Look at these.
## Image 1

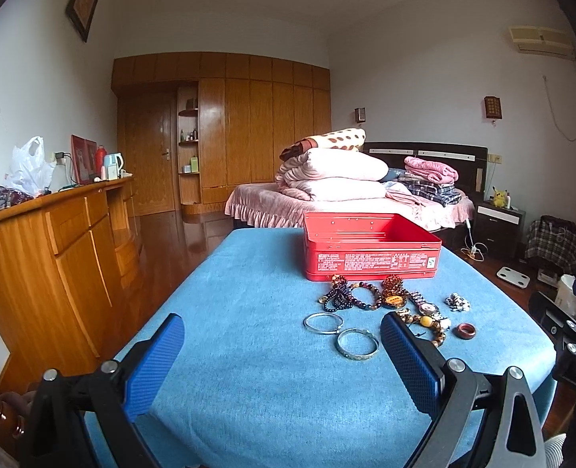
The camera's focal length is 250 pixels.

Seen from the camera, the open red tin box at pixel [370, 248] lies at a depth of 14.9 inches.
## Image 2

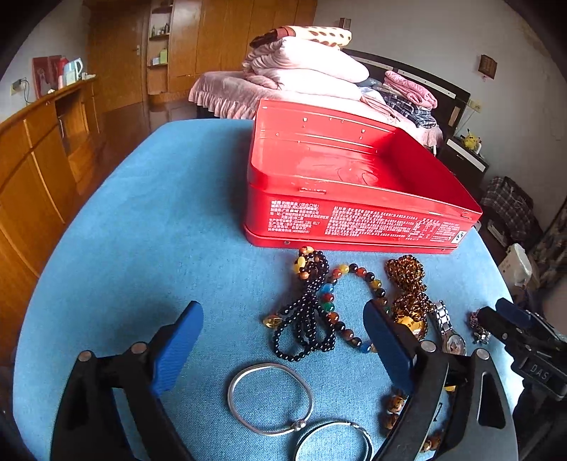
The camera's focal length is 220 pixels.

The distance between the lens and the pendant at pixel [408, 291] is 6.0 inches.
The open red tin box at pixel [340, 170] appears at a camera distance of 11.2 inches.
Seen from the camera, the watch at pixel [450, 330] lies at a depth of 5.3 inches.
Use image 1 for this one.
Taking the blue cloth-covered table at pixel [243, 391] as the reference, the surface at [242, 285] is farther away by 7.7 inches.
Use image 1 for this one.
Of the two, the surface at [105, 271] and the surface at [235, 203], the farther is the surface at [235, 203].
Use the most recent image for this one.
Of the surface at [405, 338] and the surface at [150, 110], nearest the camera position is the surface at [405, 338].
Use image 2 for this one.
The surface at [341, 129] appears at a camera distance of 12.4 inches.
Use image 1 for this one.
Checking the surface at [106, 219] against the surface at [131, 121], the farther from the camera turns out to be the surface at [131, 121].
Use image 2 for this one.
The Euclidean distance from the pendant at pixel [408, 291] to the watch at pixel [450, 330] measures 2.3 inches.
